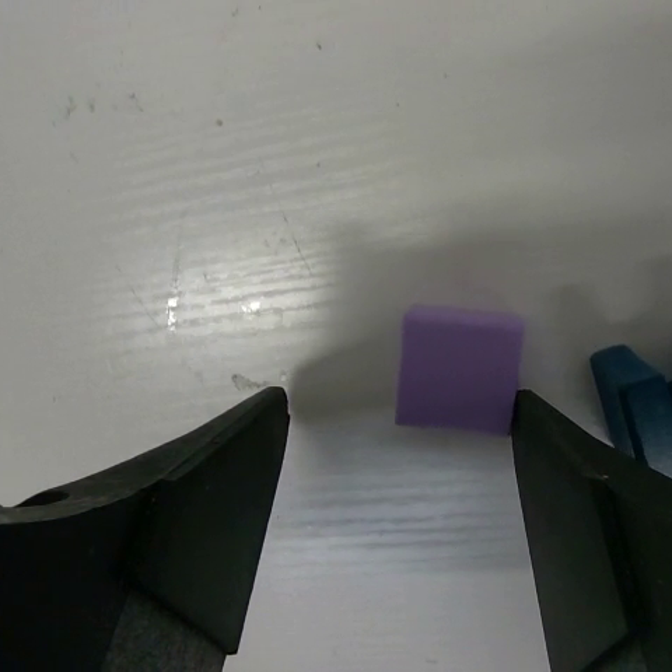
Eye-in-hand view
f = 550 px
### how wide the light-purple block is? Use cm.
~3.1 cm

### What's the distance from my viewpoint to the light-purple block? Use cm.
~14.1 cm

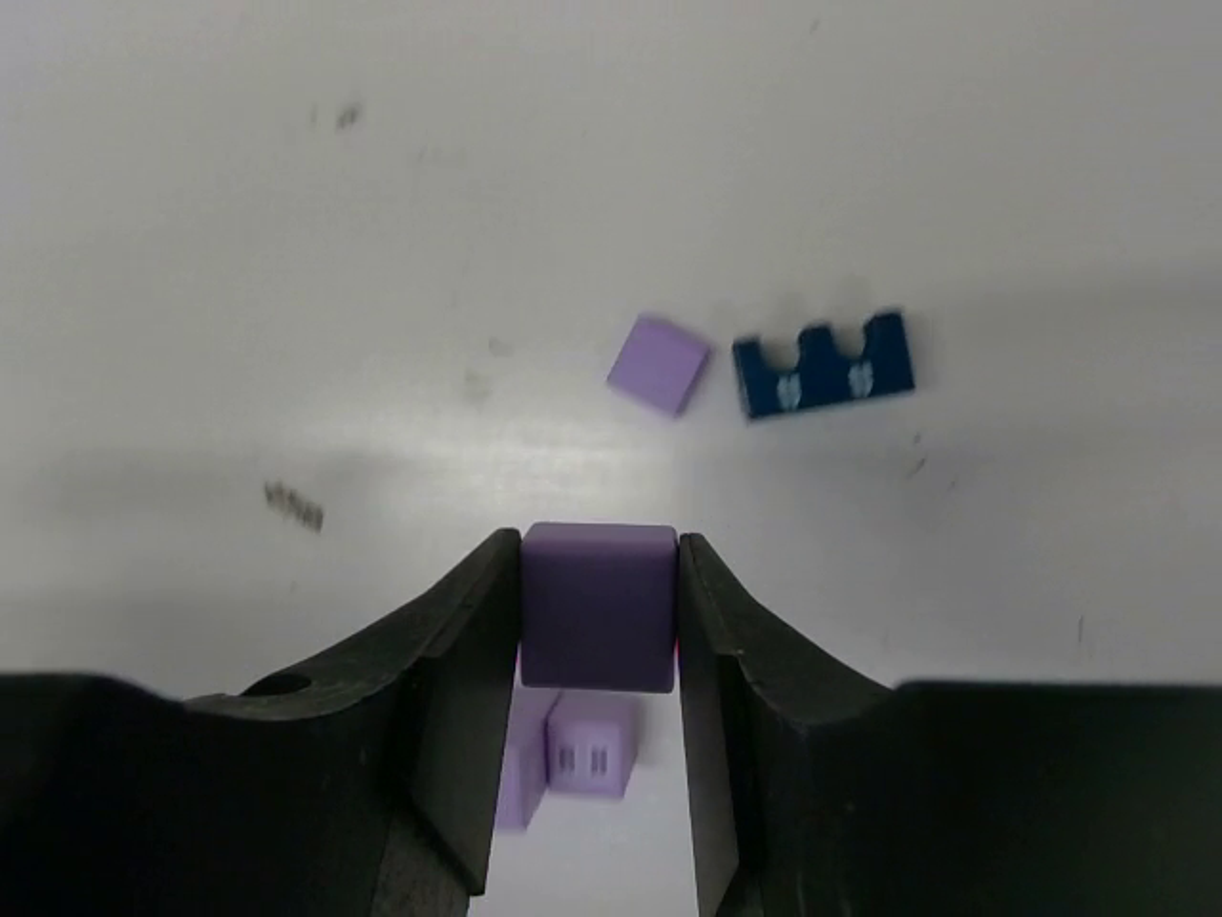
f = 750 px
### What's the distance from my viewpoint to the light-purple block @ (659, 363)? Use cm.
~29.4 cm

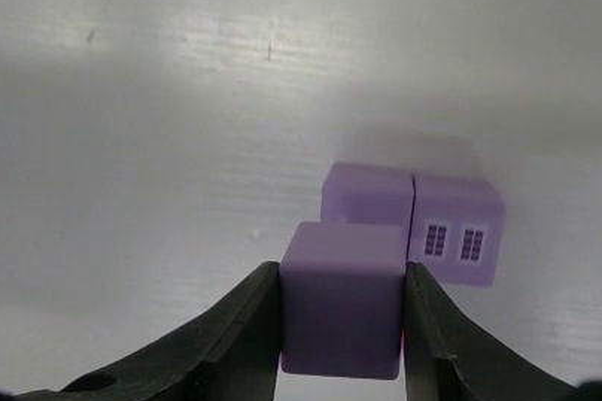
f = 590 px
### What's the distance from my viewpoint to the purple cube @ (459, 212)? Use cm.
~19.0 cm

